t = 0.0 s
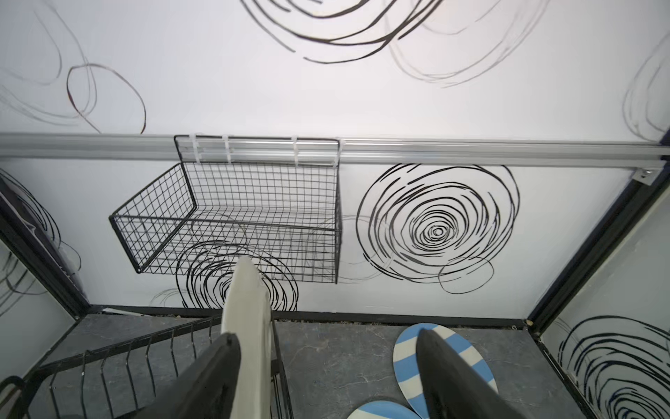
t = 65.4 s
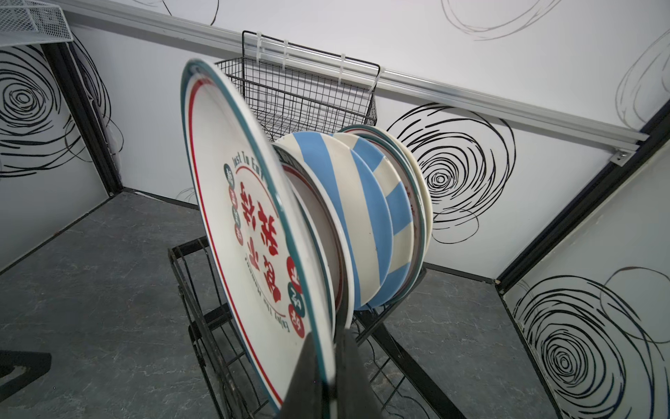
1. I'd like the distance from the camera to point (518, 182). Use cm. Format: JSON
{"result_cm": 54.7}
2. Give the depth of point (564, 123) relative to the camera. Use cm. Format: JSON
{"result_cm": 44.1}
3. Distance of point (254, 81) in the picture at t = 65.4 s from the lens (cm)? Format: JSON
{"result_cm": 45.0}
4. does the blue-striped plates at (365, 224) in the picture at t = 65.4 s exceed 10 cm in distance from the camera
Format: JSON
{"result": true}
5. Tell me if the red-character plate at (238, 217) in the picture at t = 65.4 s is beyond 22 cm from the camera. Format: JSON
{"result": false}
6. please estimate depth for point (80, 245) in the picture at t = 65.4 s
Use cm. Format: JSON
{"result_cm": 53.0}
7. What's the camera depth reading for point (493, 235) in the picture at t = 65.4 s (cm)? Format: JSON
{"result_cm": 63.5}
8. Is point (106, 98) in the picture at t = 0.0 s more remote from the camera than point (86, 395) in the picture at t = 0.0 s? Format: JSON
{"result": false}
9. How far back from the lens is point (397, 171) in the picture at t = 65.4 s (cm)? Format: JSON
{"result_cm": 23.1}
